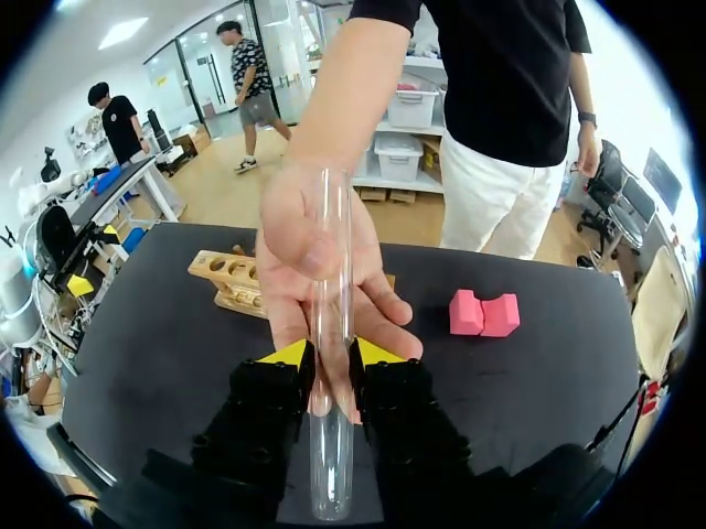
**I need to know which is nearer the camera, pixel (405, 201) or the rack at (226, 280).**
the rack at (226, 280)

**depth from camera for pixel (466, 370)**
8.5 inches

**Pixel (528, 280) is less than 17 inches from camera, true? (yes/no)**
yes

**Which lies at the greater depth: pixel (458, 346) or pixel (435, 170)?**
pixel (435, 170)

